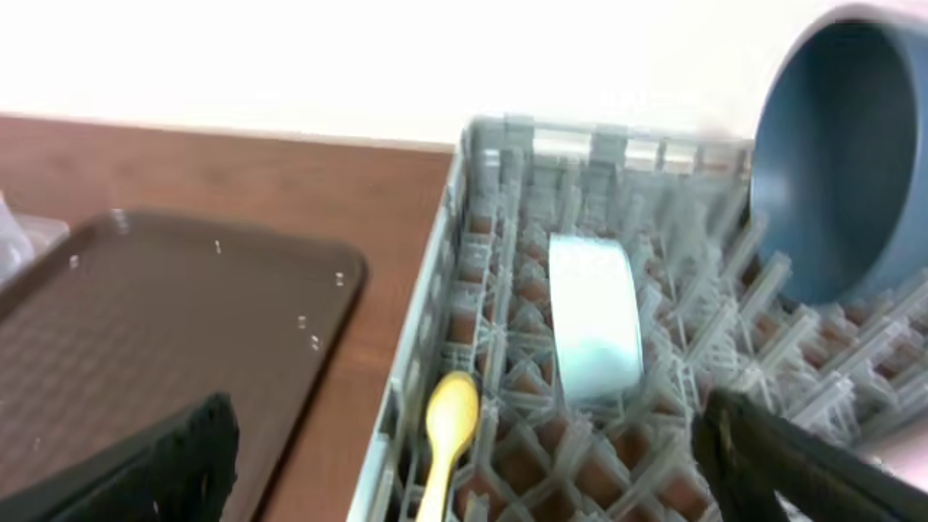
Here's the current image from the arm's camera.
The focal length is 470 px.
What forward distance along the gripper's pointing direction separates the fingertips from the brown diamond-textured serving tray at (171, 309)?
approximately 283 millimeters

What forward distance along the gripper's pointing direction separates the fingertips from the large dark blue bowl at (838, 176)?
approximately 283 millimeters

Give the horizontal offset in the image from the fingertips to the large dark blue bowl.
right: 290 millimeters

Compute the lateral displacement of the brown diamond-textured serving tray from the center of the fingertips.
left: 256 millimeters

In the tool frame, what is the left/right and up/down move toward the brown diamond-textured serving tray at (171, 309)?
left: 256 millimeters, then down: 141 millimeters

